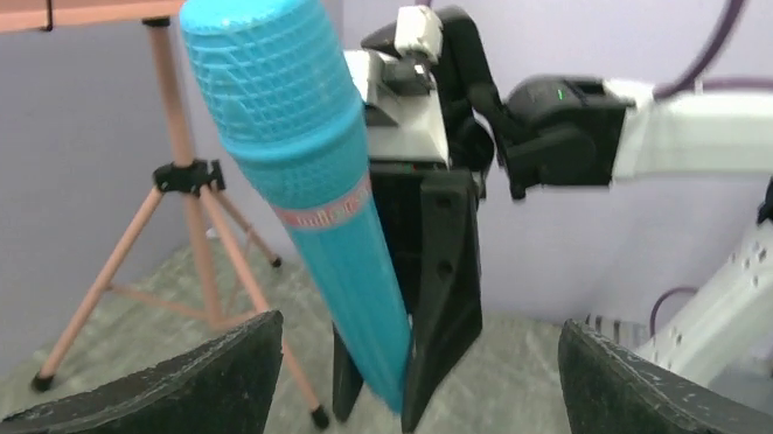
Is the light blue microphone at [264, 48] on the gripper's right or left side?
[1] right
[2] left
[2]

What's the remaining forward stroke to the light blue microphone at [264, 48]?
[1] 4.1 cm
[2] 8.3 cm
[3] 16.9 cm
[1]

